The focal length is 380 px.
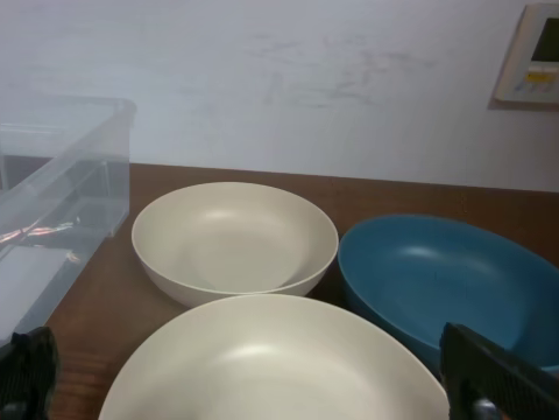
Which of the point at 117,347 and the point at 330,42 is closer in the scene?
the point at 117,347

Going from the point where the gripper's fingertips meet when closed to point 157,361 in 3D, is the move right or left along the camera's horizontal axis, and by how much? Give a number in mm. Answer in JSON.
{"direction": "left", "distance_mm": 70}

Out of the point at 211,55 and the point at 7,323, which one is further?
the point at 211,55

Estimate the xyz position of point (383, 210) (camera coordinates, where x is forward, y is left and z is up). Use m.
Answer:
(0.541, -0.143, -0.001)

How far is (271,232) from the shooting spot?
448 mm

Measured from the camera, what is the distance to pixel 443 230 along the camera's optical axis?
0.424 m

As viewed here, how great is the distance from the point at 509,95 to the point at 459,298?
0.334m

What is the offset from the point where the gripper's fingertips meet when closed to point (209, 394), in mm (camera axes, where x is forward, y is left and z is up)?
(161, 38, -92)

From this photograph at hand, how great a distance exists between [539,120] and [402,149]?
193 mm

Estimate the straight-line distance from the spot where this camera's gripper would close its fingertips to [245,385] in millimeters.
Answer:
196

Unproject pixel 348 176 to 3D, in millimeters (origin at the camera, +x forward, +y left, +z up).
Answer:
(634, -112, 54)

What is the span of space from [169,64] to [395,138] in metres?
0.359

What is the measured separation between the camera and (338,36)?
0.527 m

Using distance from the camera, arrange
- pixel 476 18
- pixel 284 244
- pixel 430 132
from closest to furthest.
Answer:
pixel 284 244, pixel 476 18, pixel 430 132

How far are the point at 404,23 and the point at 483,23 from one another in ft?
0.333

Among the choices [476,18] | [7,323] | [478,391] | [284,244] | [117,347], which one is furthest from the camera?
[476,18]

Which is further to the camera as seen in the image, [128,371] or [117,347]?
[117,347]

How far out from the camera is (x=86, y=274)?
358mm

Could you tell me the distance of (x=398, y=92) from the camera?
1.862 ft

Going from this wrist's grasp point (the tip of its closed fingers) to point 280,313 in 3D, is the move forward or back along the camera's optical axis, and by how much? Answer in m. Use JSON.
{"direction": "forward", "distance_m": 0.192}

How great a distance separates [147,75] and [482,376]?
1.889ft

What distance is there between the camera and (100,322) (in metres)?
0.309

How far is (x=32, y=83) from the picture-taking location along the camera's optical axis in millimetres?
545

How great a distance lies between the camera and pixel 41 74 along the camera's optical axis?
0.539m

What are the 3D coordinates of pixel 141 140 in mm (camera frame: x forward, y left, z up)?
(595, 225, 113)

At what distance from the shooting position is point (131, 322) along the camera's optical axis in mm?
313

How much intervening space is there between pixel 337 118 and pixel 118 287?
0.400m
